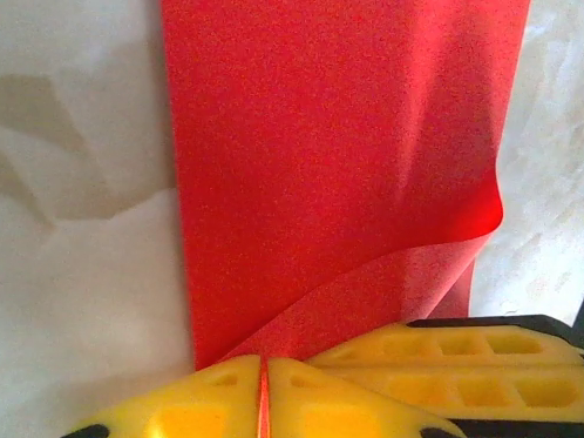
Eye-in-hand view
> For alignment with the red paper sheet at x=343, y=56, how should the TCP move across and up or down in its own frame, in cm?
1.4 cm to the right, 6.0 cm up
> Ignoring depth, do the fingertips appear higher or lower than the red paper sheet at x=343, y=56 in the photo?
Lower
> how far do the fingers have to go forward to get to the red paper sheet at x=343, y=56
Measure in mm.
Around 18 mm
